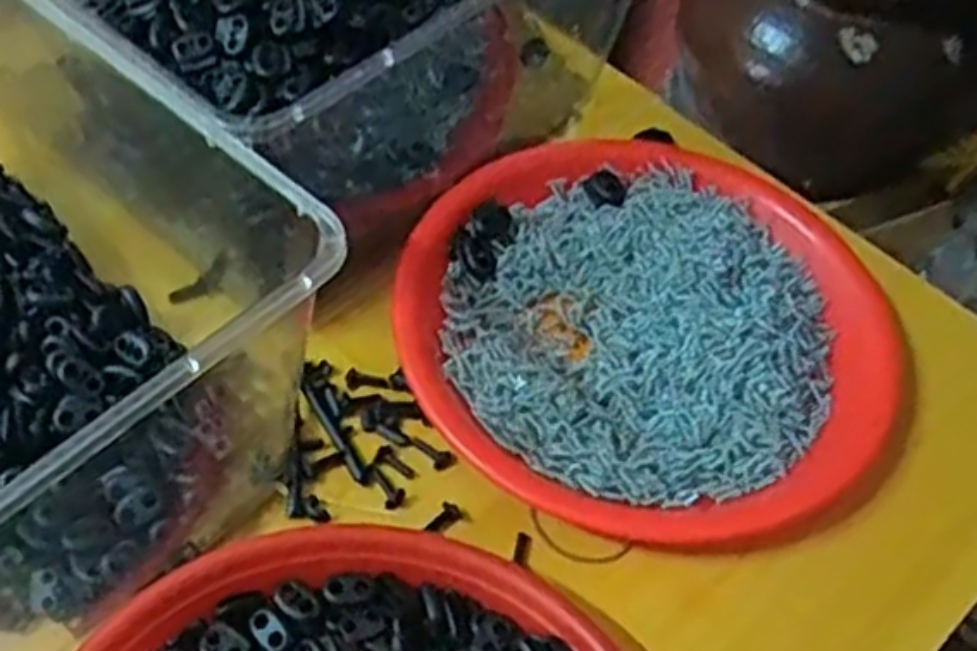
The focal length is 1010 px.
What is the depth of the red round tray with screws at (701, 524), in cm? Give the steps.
Edge pixels: (392, 335), (905, 335)
True size ≈ 23.9 cm
Size in pixels = 905 - 392 = 513 px
Depth = focal length · true size / size in pixels = 1010 · 23.9 / 513 = 47.1 cm
